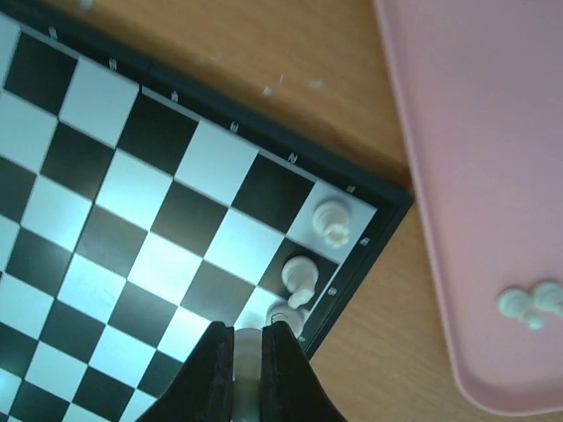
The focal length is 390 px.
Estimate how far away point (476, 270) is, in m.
0.207
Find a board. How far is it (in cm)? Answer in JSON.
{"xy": [116, 210], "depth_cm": 20.1}
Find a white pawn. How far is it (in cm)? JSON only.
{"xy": [513, 302], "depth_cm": 20.4}
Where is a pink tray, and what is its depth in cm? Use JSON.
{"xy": [474, 36], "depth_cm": 17.8}
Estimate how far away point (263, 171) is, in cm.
19.0
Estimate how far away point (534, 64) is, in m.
0.178
